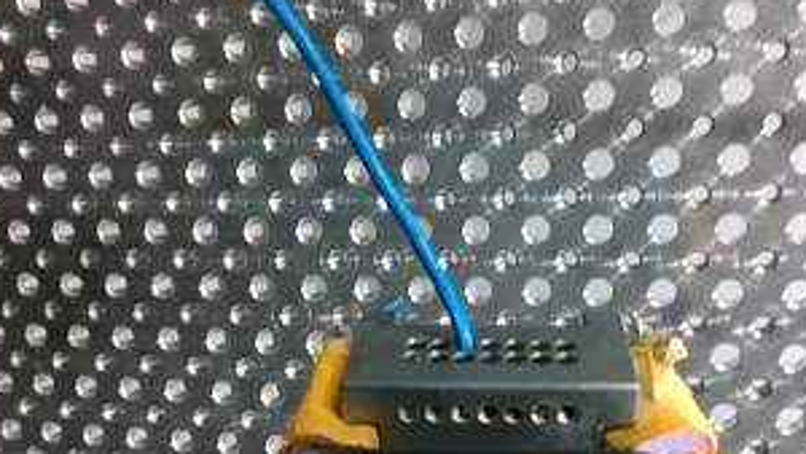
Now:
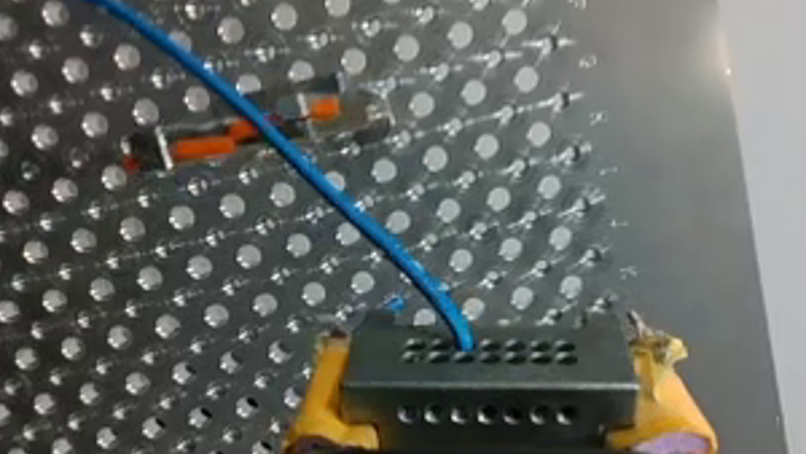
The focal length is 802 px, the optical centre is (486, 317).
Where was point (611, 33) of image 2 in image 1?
out of view
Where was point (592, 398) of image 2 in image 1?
moved
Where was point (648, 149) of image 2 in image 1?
out of view
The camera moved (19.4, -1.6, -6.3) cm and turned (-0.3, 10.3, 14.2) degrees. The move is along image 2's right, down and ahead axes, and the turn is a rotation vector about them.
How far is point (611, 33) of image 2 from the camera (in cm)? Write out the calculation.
In image 1: out of view, so can't triangulate
Estimated depth ~ 29.2 cm
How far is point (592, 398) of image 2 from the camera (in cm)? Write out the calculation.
In image 1: it moved, so can't triangulate
Estimated depth ~ 11.9 cm
